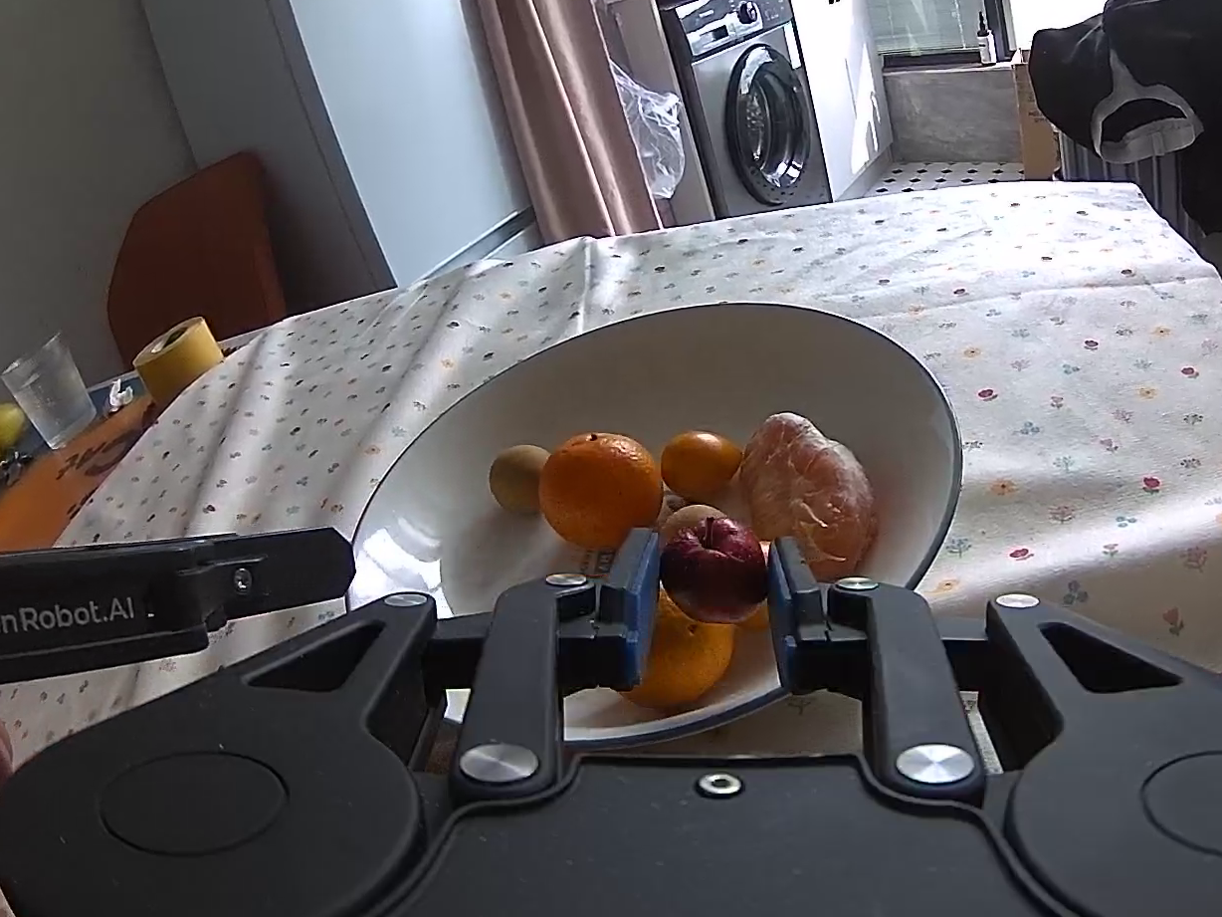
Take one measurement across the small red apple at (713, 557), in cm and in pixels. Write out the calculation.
Physical size ≈ 1.9 cm
Opposite edges: (713, 517), (713, 622)
Size in the image = 622 - 517 = 105 px
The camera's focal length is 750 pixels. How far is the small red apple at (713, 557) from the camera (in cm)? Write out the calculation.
Distance = focal length × physical size / size in the image = 750 × 1.9 / 105 = 13.6 cm
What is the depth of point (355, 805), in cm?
4.7
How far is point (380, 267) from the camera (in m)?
1.030
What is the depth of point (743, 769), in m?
0.057
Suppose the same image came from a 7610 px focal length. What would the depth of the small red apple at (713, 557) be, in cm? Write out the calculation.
Distance = focal length × physical size / size in the image = 7610 × 1.9 / 105 = 137.7 cm
